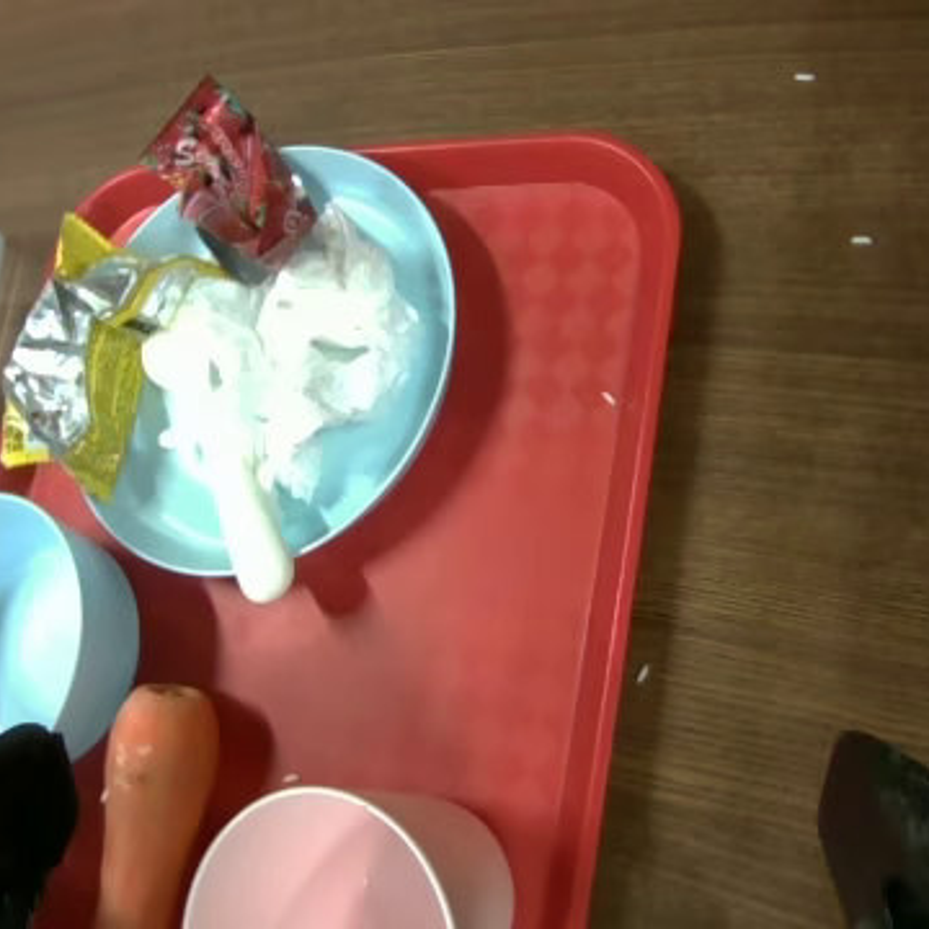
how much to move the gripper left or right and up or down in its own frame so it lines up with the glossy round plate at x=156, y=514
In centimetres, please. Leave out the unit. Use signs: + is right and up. (-12.1, -9.6)
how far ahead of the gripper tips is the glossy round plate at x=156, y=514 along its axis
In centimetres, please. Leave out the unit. 24.0
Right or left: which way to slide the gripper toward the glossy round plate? left
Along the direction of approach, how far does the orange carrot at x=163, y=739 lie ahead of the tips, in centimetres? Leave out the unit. 15.0
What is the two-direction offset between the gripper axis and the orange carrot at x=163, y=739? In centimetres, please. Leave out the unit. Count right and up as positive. (-9.6, -13.5)
